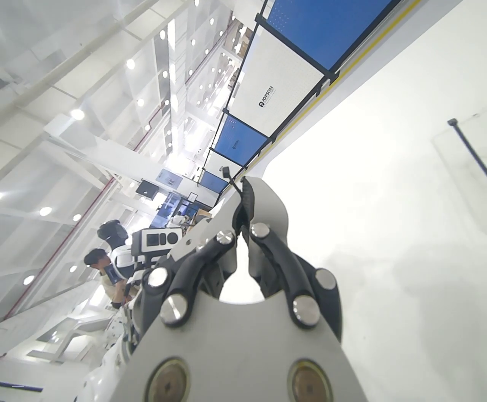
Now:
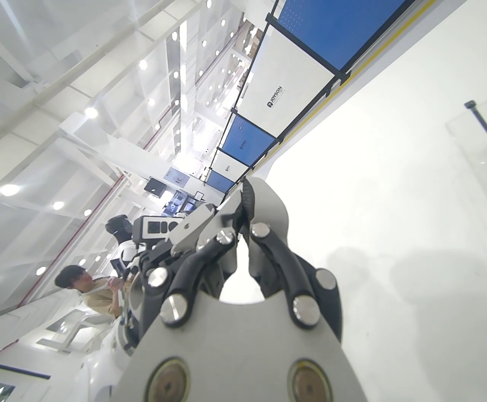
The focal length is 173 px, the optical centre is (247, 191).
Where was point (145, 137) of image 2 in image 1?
[135, 139]
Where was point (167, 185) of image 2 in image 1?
[160, 187]
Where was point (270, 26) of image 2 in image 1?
[259, 26]
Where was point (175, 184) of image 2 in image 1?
[168, 185]
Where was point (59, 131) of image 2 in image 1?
[43, 134]
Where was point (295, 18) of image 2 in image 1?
[284, 18]
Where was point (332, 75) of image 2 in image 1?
[322, 75]
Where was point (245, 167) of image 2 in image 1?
[239, 167]
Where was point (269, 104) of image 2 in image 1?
[261, 104]
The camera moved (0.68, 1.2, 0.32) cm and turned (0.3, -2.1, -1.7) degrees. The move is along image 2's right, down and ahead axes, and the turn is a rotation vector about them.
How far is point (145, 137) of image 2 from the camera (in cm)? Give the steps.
Match in image 1: (135, 139)
Lens distortion: small
With the camera's turn undone = (135, 139) rotated by (-0.3, 2.1, 1.7) degrees = (145, 138)
Disparity in y = 138 - 137 = 1 px, too small to triangulate
Depth by eye: about 555.5 cm
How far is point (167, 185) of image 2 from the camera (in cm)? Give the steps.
Match in image 1: (160, 187)
Lens distortion: small
With the camera's turn undone = (160, 187) rotated by (-0.3, 2.1, 1.7) degrees = (168, 186)
Disparity in x = 168 - 167 = 1 px, too small to triangulate
Depth by eye: about 466.3 cm
